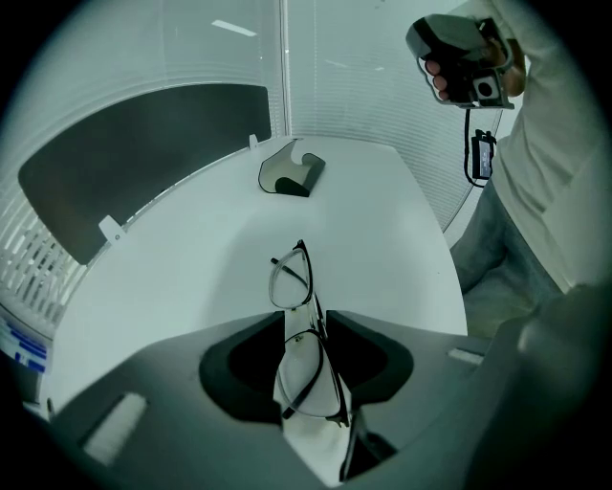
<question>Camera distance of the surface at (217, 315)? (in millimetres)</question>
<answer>111 mm</answer>
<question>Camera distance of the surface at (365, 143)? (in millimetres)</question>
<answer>596 mm</answer>
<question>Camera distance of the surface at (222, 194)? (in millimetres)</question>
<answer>248 mm</answer>
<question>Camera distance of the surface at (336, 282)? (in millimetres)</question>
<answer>134 mm</answer>
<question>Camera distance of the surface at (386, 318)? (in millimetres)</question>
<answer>110 mm</answer>
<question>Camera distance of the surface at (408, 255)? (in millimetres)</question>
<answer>155 mm</answer>
